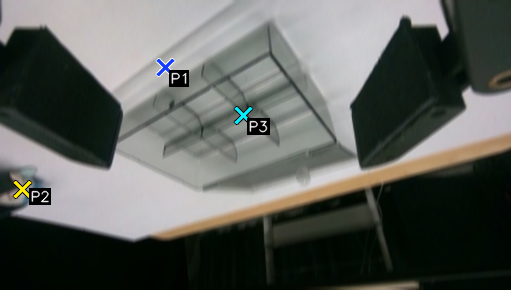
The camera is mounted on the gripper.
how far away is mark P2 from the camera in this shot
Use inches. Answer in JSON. {"estimate_in": 14.3}
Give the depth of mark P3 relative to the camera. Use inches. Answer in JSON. {"estimate_in": 10.1}
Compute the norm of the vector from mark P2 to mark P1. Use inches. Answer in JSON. {"estimate_in": 12.3}
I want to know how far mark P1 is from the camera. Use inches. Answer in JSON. {"estimate_in": 9.0}
